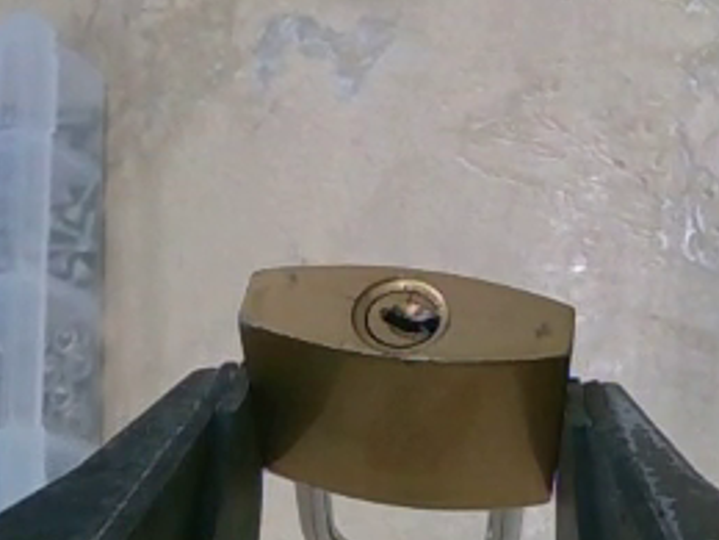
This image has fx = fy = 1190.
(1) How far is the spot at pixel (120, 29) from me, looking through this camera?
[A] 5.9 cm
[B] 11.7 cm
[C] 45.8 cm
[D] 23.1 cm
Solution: C
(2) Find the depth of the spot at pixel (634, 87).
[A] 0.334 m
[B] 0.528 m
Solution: A
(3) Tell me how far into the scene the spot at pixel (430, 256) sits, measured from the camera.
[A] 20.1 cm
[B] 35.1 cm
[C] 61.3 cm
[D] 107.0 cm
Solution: B
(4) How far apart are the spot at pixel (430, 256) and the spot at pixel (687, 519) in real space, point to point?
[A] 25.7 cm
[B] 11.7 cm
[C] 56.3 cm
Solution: A
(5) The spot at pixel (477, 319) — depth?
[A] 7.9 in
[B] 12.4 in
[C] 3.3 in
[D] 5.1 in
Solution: D
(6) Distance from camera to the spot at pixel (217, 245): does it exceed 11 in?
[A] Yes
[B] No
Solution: A
